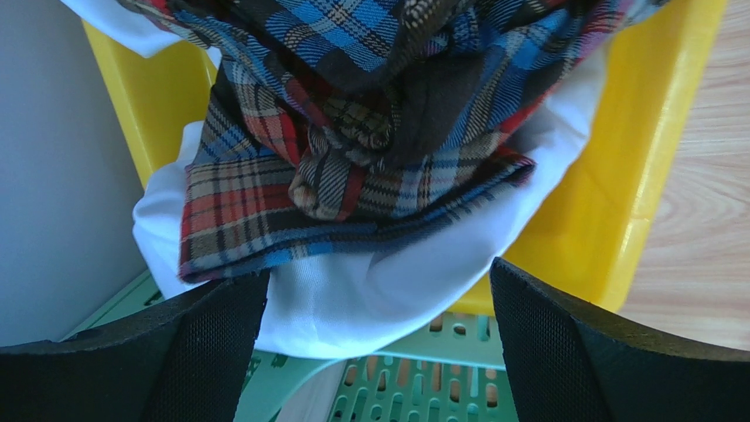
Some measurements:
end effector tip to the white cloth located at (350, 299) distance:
3 centimetres
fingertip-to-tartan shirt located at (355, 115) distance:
7 centimetres
